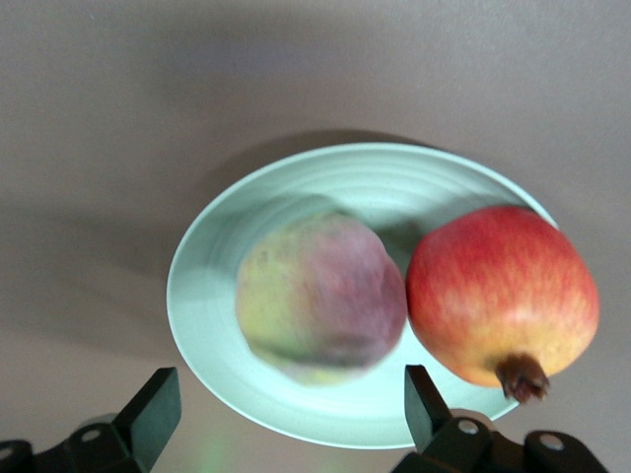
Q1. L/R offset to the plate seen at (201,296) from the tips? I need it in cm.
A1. 5.6 to the left

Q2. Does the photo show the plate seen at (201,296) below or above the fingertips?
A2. above

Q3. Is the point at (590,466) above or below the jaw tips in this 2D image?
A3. below

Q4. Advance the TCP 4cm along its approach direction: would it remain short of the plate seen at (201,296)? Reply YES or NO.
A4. YES

